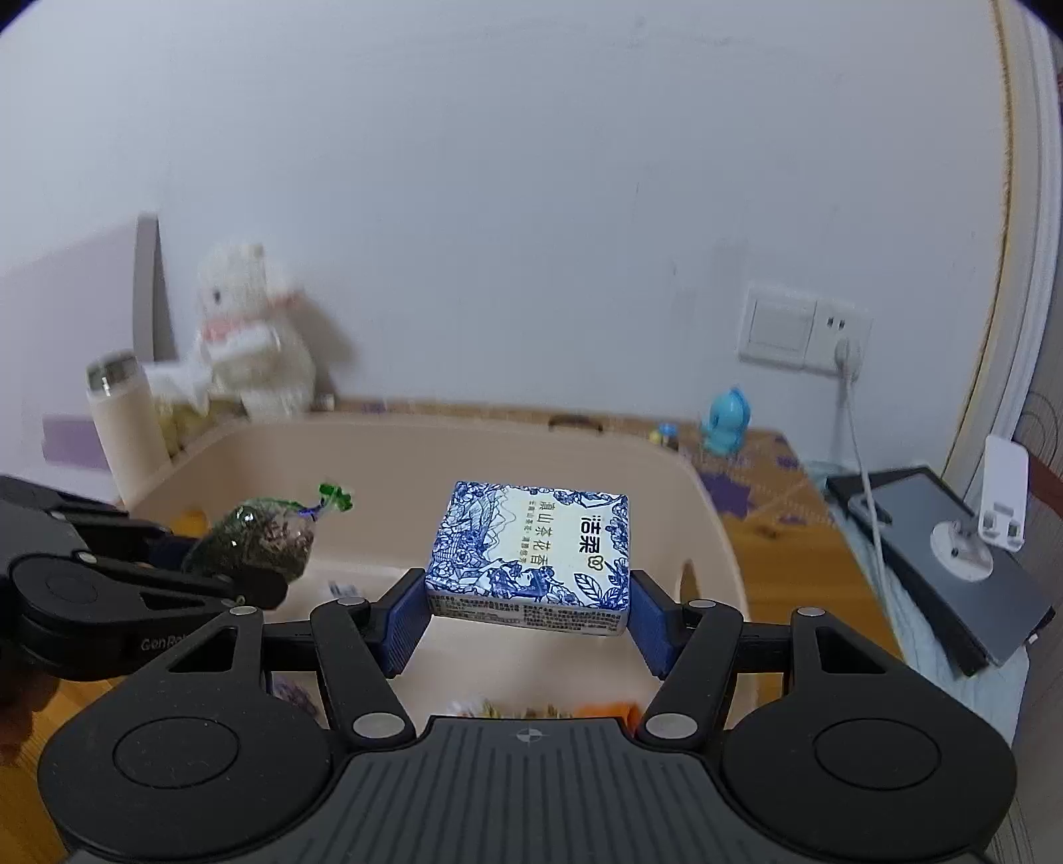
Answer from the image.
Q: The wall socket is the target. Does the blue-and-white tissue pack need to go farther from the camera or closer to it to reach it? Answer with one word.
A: farther
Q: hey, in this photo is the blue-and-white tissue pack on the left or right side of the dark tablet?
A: left
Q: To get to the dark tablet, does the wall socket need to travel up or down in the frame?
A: down
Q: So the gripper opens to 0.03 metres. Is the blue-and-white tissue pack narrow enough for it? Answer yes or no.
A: No
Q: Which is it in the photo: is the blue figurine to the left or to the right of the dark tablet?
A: left
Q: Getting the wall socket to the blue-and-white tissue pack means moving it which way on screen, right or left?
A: left
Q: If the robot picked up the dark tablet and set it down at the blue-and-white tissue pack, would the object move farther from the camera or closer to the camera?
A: closer
